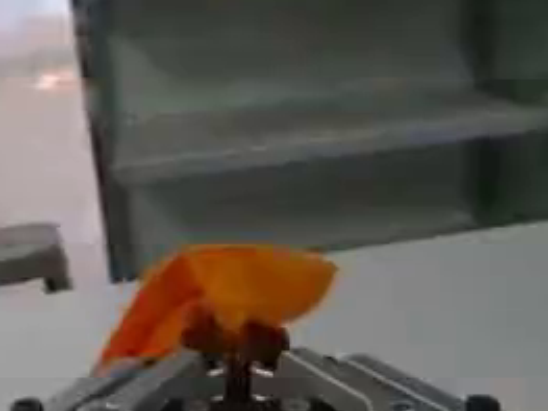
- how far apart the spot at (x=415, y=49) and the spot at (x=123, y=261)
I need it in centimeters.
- Just about 92 cm.
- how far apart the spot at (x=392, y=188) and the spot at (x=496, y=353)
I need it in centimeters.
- Just about 131 cm.
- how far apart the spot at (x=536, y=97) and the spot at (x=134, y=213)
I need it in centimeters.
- Just about 96 cm.
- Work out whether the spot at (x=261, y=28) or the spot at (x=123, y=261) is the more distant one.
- The spot at (x=261, y=28) lies farther out.
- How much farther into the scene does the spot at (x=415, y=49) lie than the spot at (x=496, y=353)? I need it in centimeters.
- Just about 123 cm.
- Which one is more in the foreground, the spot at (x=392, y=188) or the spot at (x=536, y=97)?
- The closer one is the spot at (x=536, y=97).
